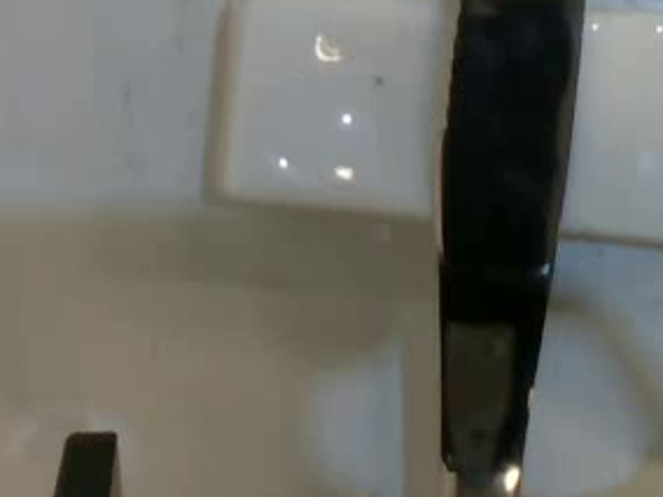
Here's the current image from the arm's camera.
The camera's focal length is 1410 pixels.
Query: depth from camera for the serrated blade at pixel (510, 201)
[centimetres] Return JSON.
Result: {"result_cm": 19.5}
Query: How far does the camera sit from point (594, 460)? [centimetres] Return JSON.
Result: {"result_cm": 22.1}
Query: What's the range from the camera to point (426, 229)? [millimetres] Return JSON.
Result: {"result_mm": 217}
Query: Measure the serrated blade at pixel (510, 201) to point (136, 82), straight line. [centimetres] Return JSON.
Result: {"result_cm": 6.0}
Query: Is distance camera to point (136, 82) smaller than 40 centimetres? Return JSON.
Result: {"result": true}
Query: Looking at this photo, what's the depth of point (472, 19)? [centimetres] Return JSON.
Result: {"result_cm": 19.1}
